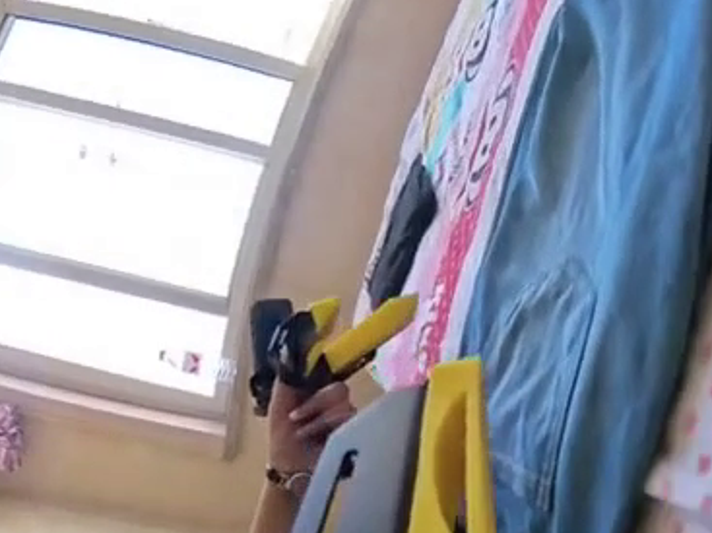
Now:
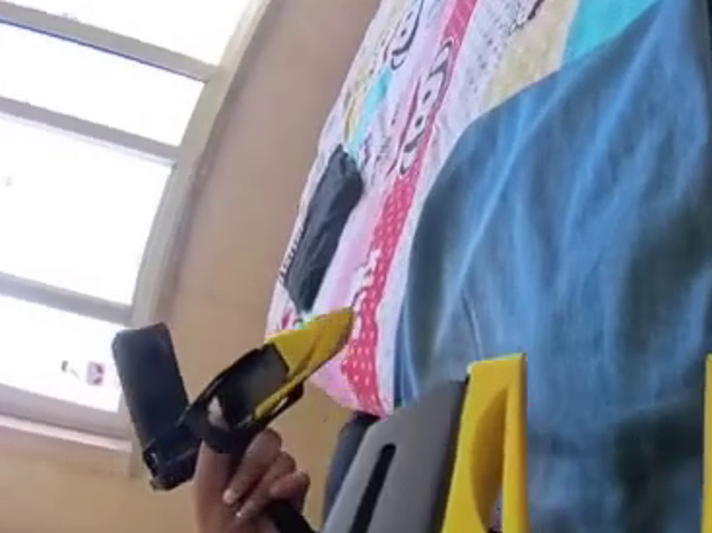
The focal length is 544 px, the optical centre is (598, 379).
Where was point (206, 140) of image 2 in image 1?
[295, 140]
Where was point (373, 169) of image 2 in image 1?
[445, 190]
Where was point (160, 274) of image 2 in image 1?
[254, 271]
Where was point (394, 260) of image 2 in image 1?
[456, 299]
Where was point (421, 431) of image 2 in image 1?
moved
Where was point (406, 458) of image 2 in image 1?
moved
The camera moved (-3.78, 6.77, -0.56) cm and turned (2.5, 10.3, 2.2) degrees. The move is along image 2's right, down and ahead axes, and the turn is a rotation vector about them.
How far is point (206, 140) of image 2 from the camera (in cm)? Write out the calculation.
In image 1: (295, 140)
Lens distortion: too large to triangulate
Depth ≈ 115.4 cm
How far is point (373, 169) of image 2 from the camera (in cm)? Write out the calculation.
In image 1: (445, 190)
Lens distortion: too large to triangulate
Depth ≈ 68.0 cm
